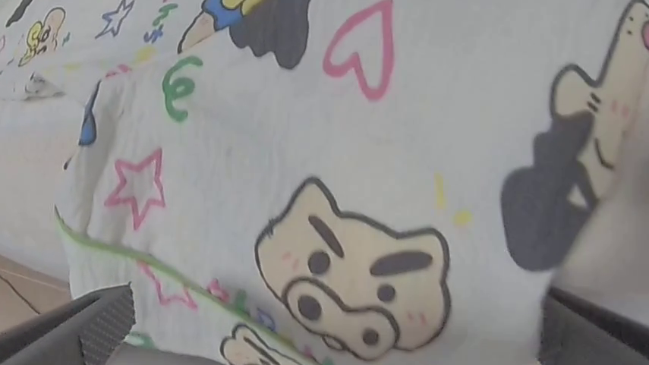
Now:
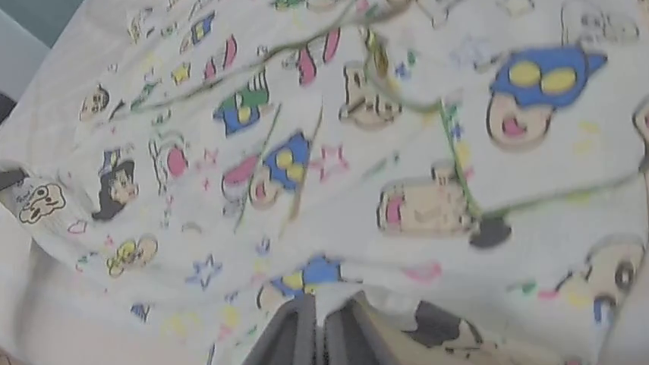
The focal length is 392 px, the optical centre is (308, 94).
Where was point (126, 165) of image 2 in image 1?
out of view
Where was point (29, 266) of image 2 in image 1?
out of view
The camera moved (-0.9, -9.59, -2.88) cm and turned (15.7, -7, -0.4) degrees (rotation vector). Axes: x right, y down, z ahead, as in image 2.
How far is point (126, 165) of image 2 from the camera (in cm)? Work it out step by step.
In image 1: out of view, so can't triangulate
Depth ≈ 34.0 cm
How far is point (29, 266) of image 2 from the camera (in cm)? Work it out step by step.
In image 1: out of view, so can't triangulate
Depth ≈ 36.1 cm
